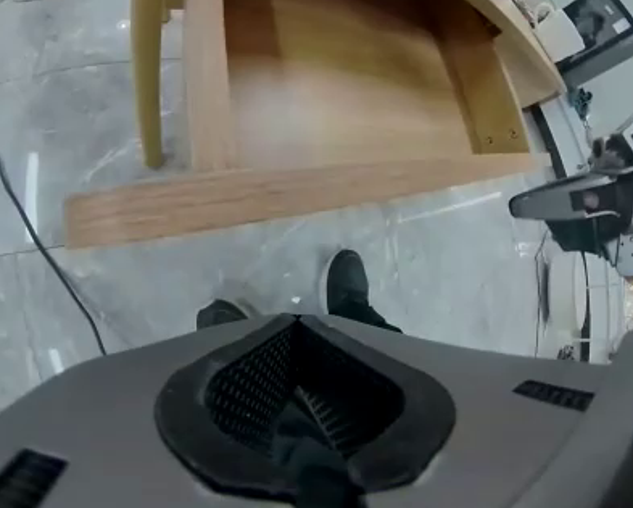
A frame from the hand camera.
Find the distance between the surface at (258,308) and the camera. 485 mm
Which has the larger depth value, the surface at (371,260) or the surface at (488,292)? The surface at (488,292)
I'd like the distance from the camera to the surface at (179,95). 411 mm
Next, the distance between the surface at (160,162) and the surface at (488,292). 1152 mm
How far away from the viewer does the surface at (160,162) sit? 391 mm
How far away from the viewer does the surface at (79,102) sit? 314 mm
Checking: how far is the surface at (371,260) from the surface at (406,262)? 129 mm
